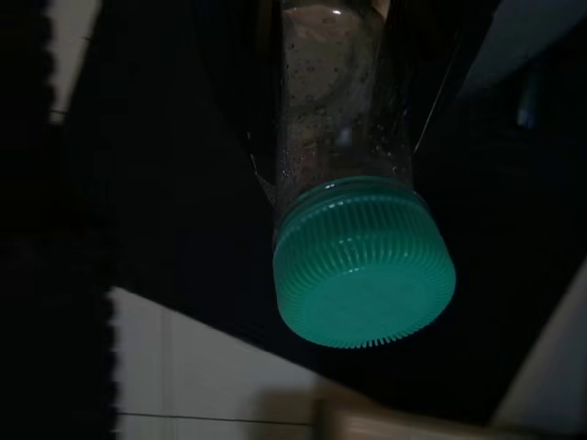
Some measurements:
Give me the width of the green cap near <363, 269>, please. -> 3.1 cm.
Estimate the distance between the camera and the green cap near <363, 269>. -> 5.9 cm.
